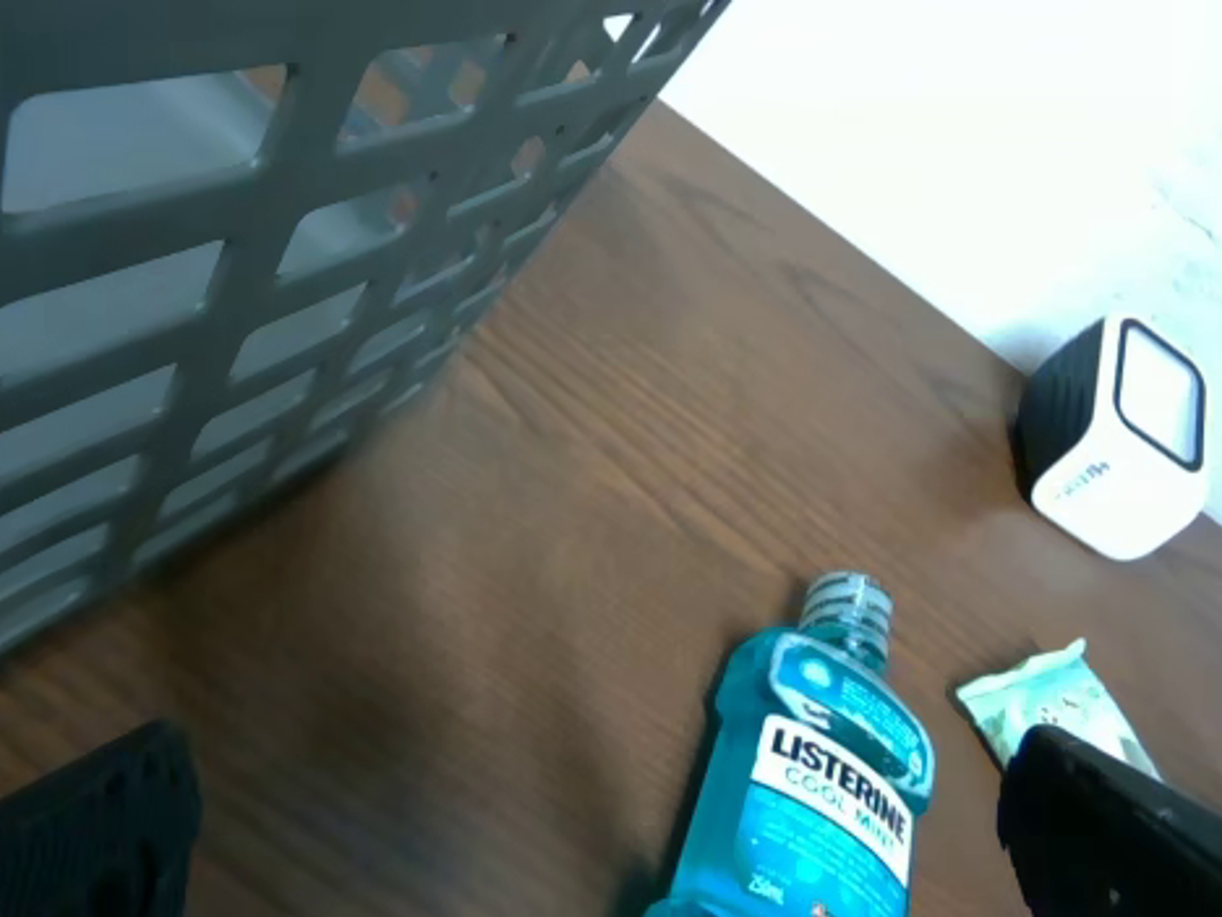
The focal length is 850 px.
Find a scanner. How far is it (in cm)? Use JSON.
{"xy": [1113, 437], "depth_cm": 44.9}
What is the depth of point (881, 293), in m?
0.556
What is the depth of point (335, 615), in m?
0.227
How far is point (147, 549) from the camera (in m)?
0.187
